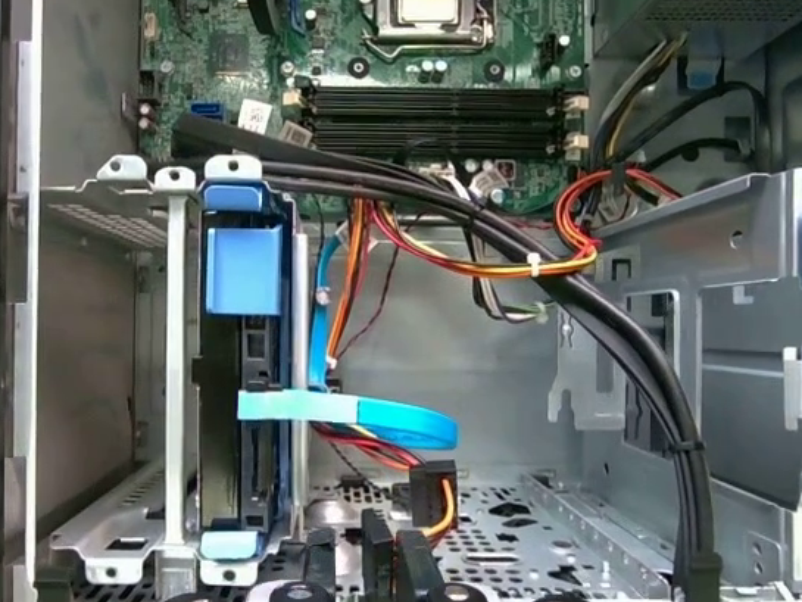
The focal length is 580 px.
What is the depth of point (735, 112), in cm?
33.0
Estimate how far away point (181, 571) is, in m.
0.178
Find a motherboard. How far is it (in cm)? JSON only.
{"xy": [431, 65], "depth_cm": 31.6}
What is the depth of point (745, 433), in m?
0.195
